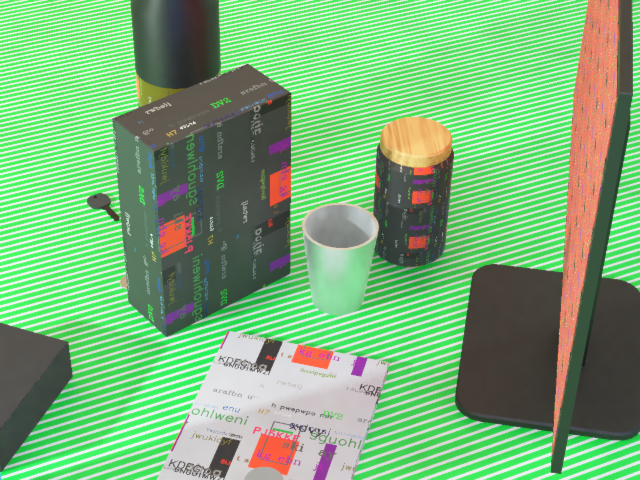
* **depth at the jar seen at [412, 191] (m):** 1.34
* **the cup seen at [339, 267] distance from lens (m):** 1.30
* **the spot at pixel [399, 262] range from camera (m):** 1.40
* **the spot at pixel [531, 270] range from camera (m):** 1.39
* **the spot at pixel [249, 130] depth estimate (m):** 1.25
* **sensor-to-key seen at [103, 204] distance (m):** 1.48
